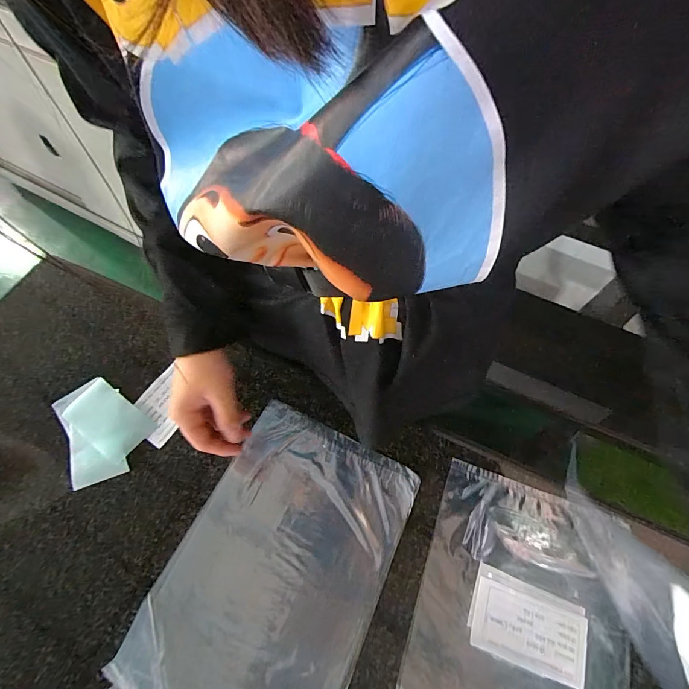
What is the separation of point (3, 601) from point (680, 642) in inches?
22.75

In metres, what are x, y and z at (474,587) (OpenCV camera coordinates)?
(0.131, 0.245, 0.381)

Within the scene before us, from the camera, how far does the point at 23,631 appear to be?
1.161ft

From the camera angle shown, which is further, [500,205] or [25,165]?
[25,165]

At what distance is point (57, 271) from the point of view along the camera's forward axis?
1.834 feet

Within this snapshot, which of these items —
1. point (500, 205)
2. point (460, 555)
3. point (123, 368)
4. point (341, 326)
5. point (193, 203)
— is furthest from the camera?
point (123, 368)

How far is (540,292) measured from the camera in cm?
29.1

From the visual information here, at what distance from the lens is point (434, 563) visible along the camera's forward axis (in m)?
0.391

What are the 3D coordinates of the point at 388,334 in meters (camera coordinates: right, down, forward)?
(0.035, -0.008, 0.295)

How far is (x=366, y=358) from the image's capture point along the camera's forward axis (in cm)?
29.1

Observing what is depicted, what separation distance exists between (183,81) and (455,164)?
124 mm

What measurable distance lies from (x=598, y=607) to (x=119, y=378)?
0.582 meters

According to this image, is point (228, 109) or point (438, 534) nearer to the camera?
point (228, 109)

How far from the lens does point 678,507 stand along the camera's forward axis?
22.1 cm

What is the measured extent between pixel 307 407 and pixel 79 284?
15.29 inches

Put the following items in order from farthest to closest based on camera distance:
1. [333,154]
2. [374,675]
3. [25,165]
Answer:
[25,165] → [374,675] → [333,154]

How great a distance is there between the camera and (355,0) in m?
0.119

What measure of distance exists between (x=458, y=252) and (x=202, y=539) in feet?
1.266

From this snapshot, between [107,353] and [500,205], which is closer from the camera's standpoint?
[500,205]

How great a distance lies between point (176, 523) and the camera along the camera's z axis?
1.318 ft

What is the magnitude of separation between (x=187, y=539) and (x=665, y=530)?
403 mm

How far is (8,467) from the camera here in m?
0.428

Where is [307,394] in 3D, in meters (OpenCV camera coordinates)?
(-0.046, 0.063, 0.474)
